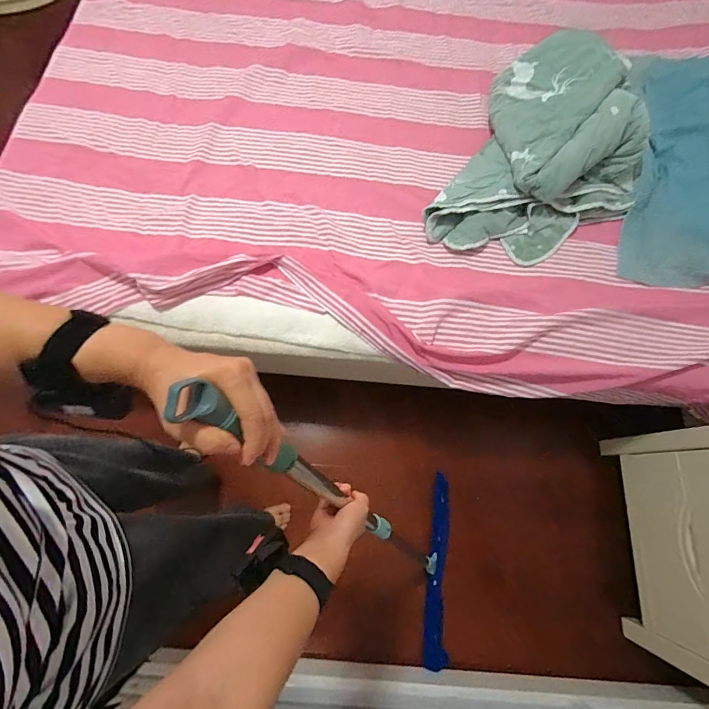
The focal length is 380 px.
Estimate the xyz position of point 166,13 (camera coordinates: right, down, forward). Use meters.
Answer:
(-0.570, -1.035, 1.138)

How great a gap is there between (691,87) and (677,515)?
1.12 meters

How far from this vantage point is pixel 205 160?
964 mm

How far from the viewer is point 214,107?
1029 mm

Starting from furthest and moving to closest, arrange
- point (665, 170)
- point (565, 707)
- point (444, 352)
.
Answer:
point (565, 707) → point (665, 170) → point (444, 352)

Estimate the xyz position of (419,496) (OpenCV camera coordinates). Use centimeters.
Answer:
(21.1, 46.4, 122.3)

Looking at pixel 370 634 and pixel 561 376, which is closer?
pixel 561 376

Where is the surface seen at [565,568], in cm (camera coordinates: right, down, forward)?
(68.5, 69.5, 122.0)

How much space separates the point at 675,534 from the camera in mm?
1030

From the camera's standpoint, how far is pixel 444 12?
45.81 inches

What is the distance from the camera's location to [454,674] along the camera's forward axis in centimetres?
108.4

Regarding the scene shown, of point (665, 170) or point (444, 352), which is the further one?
point (665, 170)

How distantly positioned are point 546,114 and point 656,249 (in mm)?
408

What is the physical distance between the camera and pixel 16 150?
93.1cm

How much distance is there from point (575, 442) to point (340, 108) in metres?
1.29

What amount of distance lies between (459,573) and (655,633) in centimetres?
52.8

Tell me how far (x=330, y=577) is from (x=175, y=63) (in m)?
1.36

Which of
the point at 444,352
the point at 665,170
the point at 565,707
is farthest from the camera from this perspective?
the point at 565,707

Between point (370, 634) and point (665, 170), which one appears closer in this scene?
point (665, 170)

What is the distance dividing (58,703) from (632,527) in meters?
1.39

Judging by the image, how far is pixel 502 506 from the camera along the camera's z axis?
51.40 inches

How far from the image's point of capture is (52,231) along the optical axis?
0.87 m

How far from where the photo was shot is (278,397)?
122.1 centimetres
